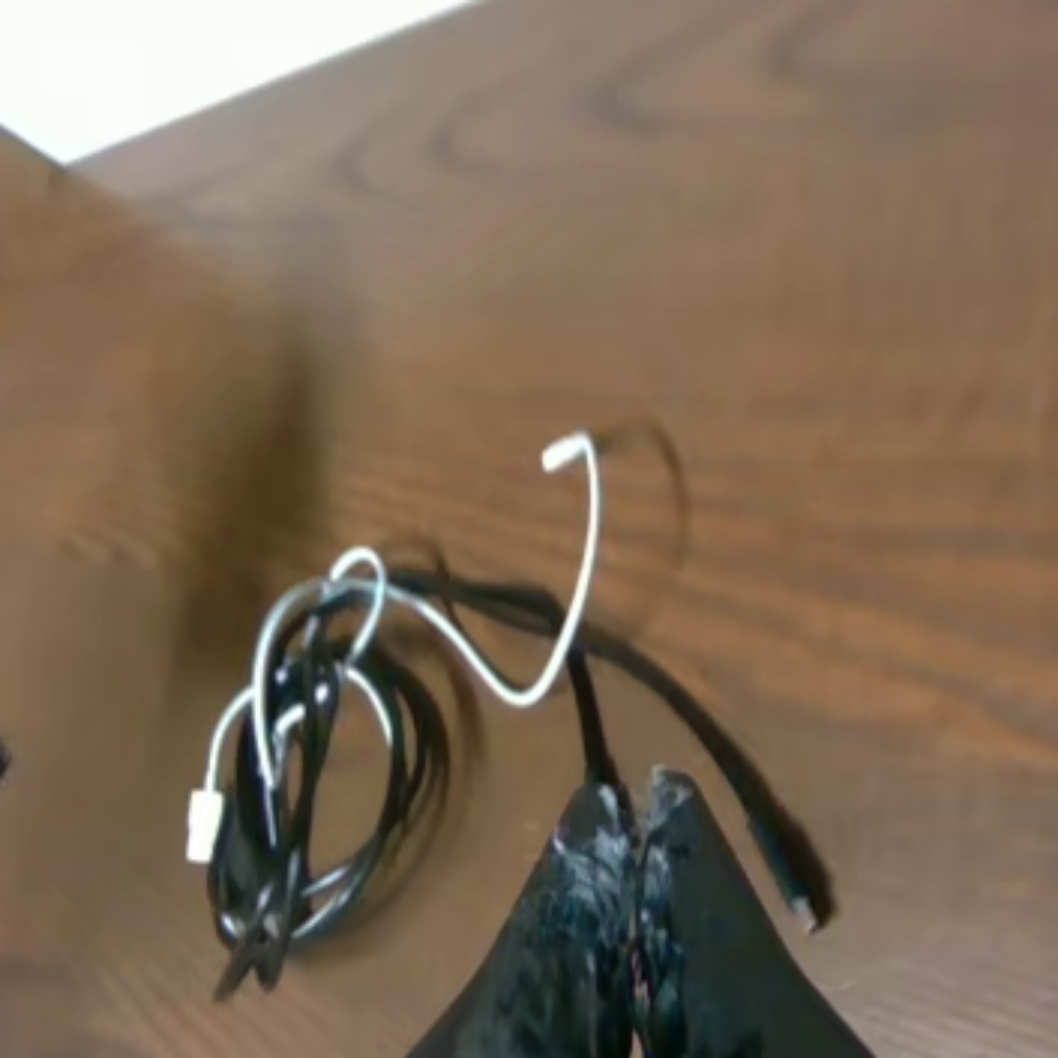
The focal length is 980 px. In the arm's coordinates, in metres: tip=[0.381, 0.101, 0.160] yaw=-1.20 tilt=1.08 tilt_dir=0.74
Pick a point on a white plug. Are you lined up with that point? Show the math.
White plug: pixel (208, 801)
Going straight down, the gripper lands at: (1029, 1012)
Error right in the picture ≈ -0.296 m
Error up in the picture ≈ 0.087 m
Picture right, in the arm's axes = (cos(yaw), sin(yaw)) = (cos(-1.20), sin(-1.20)) = (0.362, -0.932)
Picture up, in the arm's axes = (-sin(yaw), cos(yaw)) = (0.932, 0.362)
Move = error right × picture right + error up × picture up = -0.296 × (0.362, -0.932) + 0.087 × (0.932, 0.362) = (-0.026, 0.307) m
Goal = tip + move = (0.381, 0.101) + (-0.026, 0.307) = (0.355, 0.408) m
Length of the move = √((-0.026)² + 0.307²) = 0.308 m
Lined up (within 0.02 m)? 0.308 ≥ 0.02, so no
